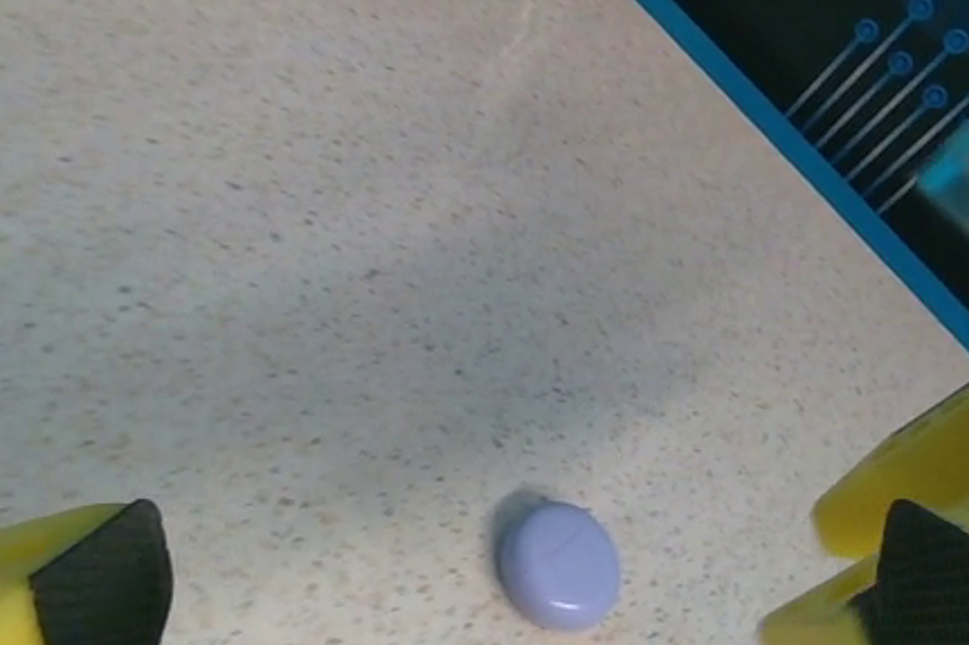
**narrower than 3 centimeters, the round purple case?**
No.

